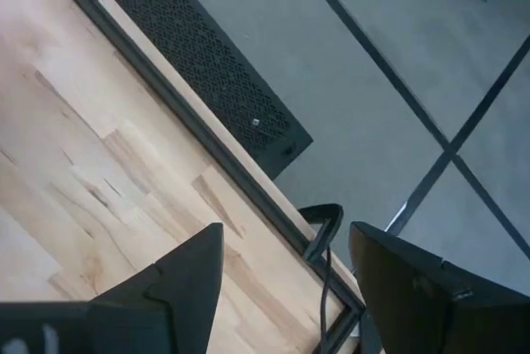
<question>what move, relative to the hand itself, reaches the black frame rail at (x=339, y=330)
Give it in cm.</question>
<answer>11.2 right, 31.9 down, 26.4 forward</answer>
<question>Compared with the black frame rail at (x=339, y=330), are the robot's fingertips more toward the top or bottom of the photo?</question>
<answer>top</answer>
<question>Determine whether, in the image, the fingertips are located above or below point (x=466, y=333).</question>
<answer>above</answer>
